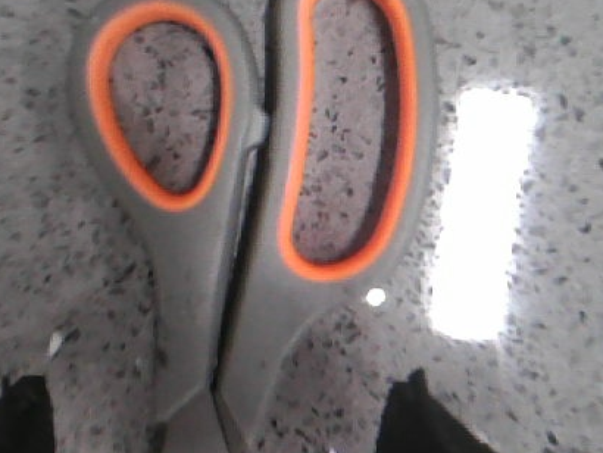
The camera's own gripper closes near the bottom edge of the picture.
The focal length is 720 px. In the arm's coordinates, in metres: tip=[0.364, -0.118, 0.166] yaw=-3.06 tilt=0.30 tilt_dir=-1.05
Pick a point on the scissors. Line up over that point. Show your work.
Scissors: at (222, 339)
Going straight down, the gripper lands at: (235, 367)
Offset right in the image: about -0.003 m
Offset up in the image: about 0.005 m
Image right, in the arm's axes = (cos(yaw), sin(yaw)) = (cos(-3.06), sin(-3.06)) = (-0.997, -0.082)
Image up, in the arm's axes = (-sin(yaw), cos(yaw)) = (0.082, -0.997)
Move = offset right * image right + offset up * image up = -0.003 * (-0.997, -0.082) + 0.005 * (0.082, -0.997) = (0.003, -0.005) m
New position = tip + move = (0.364, -0.118) + (0.003, -0.005) = (0.367, -0.123) m
Length of the move = sqrt(0.003^2 + (-0.005)^2) = 0.006 m
Already lined up (within 0.02 m)? 0.006 < 0.02, so yes
